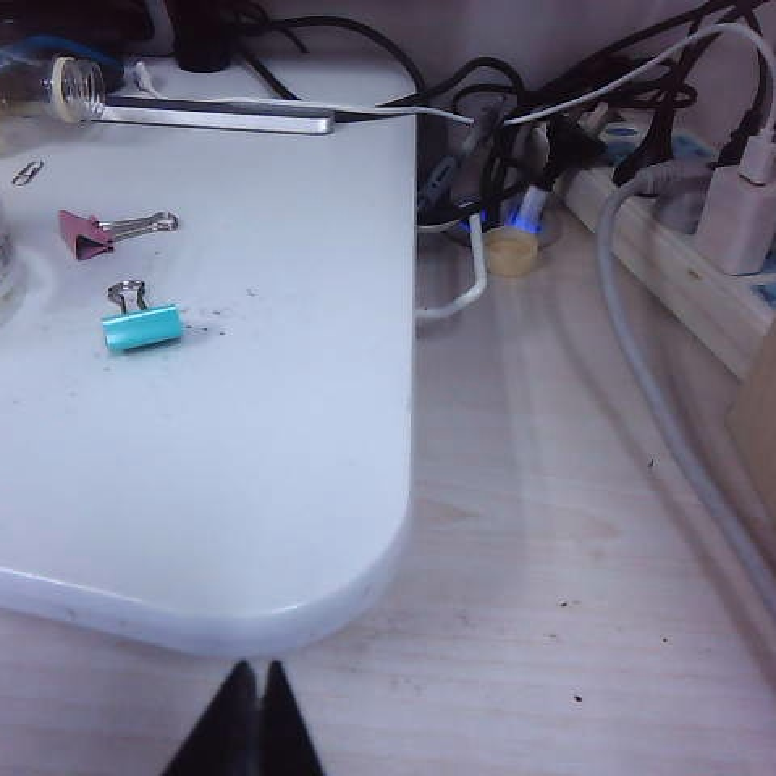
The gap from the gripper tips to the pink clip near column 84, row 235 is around 255 millimetres.
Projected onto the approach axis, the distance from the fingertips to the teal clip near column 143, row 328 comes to 164 millimetres.
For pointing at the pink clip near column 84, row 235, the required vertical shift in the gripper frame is down.
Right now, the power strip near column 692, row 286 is 336 millimetres from the gripper tips.
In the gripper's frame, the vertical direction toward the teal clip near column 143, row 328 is down.
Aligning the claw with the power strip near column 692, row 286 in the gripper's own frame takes 180 millimetres to the right and 66 millimetres down.
